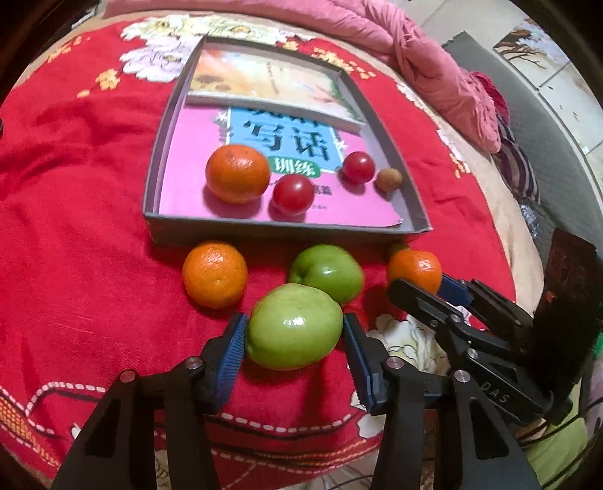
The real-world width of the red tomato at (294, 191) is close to 2.7 cm.
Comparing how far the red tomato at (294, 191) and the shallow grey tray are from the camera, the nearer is the shallow grey tray.
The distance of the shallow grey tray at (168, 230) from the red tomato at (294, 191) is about 8.2 cm.
